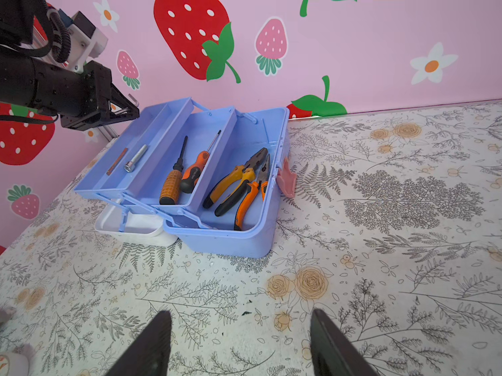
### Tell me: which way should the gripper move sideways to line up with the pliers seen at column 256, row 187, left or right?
right

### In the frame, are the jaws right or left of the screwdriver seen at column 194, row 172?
right

